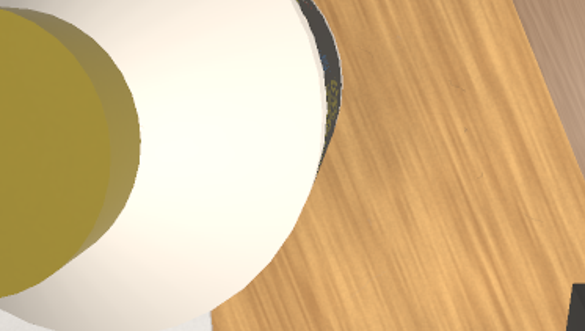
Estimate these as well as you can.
Query: Quick check: how far is the spot at 228,165 from the spot at 432,262 in centimeters?
Result: I get 14 centimeters.
Query: Quick check: how far is the spot at 374,185 from the spot at 247,198 in centimeters?
Result: I get 13 centimeters.
Query: Quick check: how far is the spot at 475,118 from the bottle at 49,123 in centimeters?
Result: I get 17 centimeters.
Query: Quick check: how far is the spot at 204,200 from the spot at 428,160 in centimeters?
Result: I get 14 centimeters.
